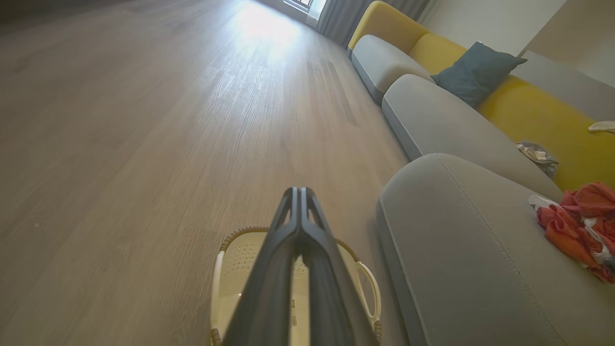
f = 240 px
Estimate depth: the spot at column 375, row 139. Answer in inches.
54 in or so.
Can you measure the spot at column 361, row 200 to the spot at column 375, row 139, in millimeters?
Around 576 mm, point to point.
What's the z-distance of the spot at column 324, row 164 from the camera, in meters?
That's 0.98 m.
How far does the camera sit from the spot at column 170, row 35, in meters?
Estimated at 1.23 m.
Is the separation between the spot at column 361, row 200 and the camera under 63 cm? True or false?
False
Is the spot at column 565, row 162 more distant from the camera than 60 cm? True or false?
True
